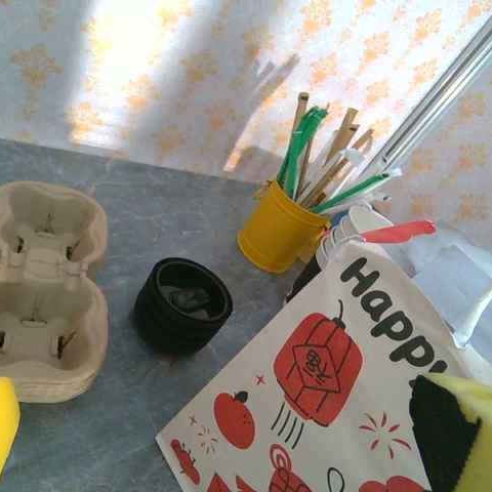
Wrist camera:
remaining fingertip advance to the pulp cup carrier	21.0 centimetres
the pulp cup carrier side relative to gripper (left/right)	left
